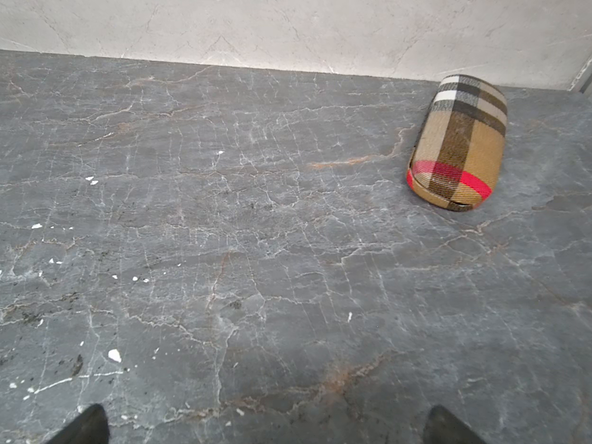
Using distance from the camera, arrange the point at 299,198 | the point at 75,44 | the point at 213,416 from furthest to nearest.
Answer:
the point at 75,44, the point at 299,198, the point at 213,416

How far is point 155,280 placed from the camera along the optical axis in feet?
0.649

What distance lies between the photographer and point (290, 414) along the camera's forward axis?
0.156 metres

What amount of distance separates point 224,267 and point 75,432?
0.142 m

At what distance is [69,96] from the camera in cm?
33.3

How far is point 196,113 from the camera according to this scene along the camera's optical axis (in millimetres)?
326

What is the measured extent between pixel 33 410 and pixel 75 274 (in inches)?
3.06

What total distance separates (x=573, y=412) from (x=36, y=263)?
1.057 ft

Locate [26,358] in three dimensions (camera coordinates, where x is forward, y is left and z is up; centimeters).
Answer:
(16.0, 15.0, -7.1)

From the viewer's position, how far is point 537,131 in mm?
338

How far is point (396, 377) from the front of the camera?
172 millimetres

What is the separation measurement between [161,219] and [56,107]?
0.678 feet

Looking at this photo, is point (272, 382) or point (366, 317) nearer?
point (272, 382)

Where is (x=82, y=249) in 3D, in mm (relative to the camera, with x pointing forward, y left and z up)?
(208, 149, -18)

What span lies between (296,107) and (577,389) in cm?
29.6

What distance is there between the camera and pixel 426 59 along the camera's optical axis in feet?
1.370

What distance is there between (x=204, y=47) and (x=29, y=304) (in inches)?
13.90

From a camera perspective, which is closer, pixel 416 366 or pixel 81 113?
pixel 416 366

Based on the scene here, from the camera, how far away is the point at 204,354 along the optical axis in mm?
171

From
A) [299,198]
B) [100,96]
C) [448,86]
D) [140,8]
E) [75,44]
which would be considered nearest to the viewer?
[299,198]

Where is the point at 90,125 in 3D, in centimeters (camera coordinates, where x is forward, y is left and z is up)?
(30.1, 20.3, 8.9)

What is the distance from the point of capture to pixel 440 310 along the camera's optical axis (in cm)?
20.0

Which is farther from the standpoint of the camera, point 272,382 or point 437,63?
point 437,63
